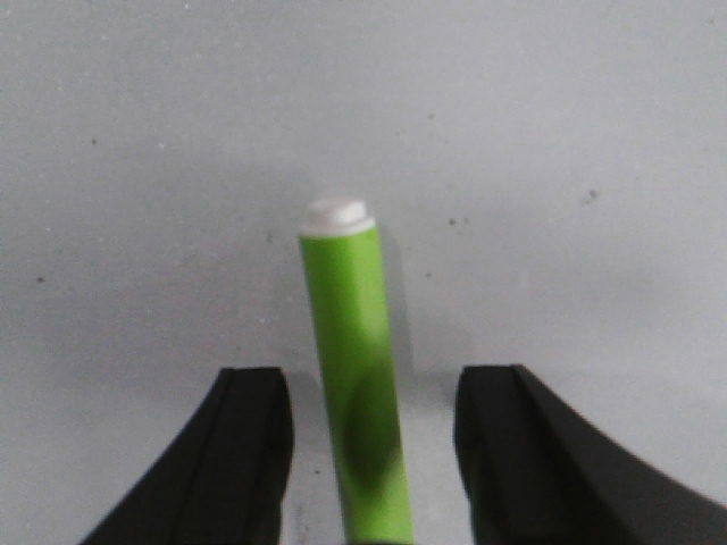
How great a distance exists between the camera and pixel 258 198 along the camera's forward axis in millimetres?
118

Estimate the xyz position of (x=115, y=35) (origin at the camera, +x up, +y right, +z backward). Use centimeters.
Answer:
(4.4, -4.8, -11.2)

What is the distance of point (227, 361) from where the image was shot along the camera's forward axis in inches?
4.96

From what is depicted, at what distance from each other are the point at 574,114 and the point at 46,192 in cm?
11.0

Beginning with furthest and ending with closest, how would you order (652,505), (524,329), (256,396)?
(524,329) → (256,396) → (652,505)

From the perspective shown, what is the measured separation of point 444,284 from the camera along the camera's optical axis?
121mm

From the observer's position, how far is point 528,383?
0.335ft

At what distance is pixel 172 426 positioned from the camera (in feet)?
0.427

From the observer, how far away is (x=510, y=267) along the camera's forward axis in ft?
0.395

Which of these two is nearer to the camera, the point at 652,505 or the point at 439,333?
the point at 652,505

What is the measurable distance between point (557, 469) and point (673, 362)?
5.7 centimetres

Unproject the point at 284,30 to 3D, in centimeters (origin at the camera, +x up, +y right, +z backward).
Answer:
(4.5, -1.5, -11.1)

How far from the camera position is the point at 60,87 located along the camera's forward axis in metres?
0.114

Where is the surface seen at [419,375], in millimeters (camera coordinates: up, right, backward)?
(-26, 14, -126)

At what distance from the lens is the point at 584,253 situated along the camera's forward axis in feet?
0.393

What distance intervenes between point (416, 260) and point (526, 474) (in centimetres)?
4.9

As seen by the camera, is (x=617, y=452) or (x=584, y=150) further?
(x=584, y=150)

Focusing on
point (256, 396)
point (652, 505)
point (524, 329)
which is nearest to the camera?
point (652, 505)

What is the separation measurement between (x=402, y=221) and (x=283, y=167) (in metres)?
0.027

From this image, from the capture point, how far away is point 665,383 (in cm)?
12.6

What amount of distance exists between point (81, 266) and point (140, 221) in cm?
1.7

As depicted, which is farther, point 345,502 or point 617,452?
point 345,502

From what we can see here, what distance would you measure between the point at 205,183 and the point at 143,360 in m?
0.043
